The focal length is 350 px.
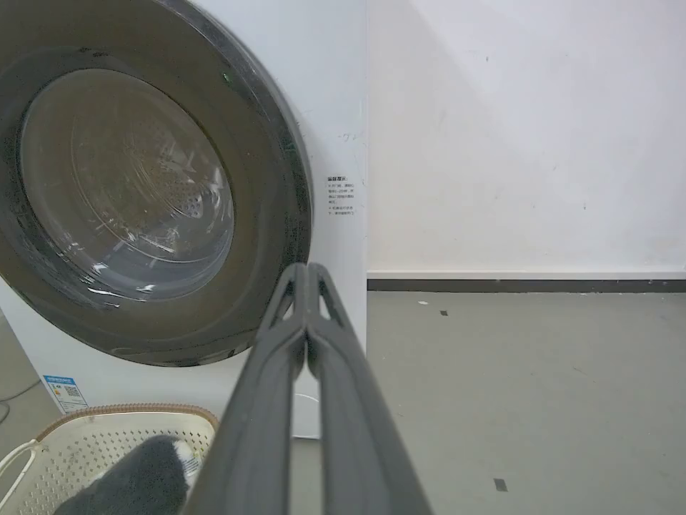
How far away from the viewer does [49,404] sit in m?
0.702

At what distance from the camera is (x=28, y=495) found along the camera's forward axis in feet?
1.400

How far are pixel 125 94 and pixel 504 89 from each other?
763mm

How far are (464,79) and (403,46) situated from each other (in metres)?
0.153

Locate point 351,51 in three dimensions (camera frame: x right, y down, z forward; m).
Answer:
(0.008, -0.197, 0.335)

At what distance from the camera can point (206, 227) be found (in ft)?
1.551

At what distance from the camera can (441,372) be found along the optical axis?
79.7 centimetres

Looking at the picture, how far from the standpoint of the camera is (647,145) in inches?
33.60

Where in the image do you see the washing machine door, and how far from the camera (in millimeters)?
(273, 214), 378 millimeters

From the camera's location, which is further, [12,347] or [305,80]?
[12,347]

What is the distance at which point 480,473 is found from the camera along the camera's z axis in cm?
59.9

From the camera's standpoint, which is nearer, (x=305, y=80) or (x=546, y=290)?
(x=305, y=80)

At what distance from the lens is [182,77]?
0.326 meters

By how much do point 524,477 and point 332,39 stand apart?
2.267ft

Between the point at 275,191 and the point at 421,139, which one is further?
the point at 421,139

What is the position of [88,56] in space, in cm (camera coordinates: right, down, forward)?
(-26.1, -20.9, 32.4)

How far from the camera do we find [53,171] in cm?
43.2

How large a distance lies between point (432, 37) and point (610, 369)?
803 mm
